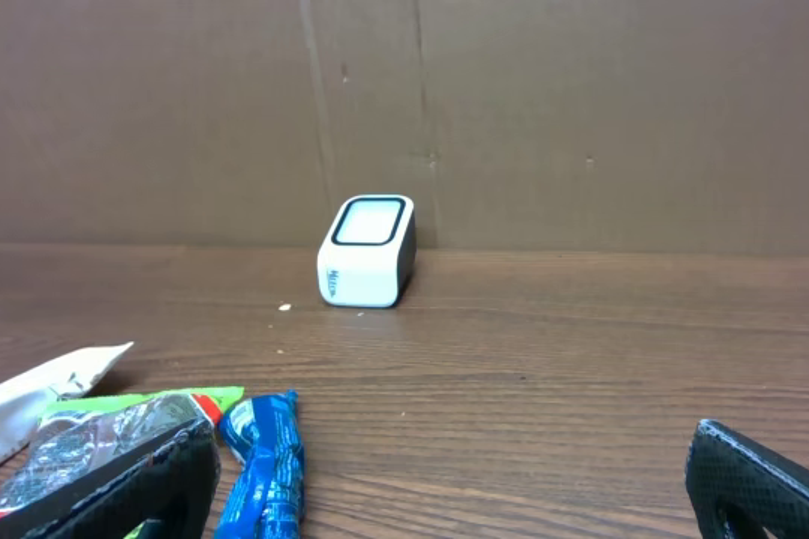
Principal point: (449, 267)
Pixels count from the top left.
Please provide the camera-relative position of the blue foil packet as an (x, y, z) triple in inches, using the convention x right, y up, z backward.
Answer: (-3.8, -5.1, -9.9)
Describe the white rounded-square plastic scanner's position with the gripper's fingertips as the reference point: three values x, y, z in inches, camera axes x right, y up, z backward.
Answer: (-3.3, 2.2, -16.6)
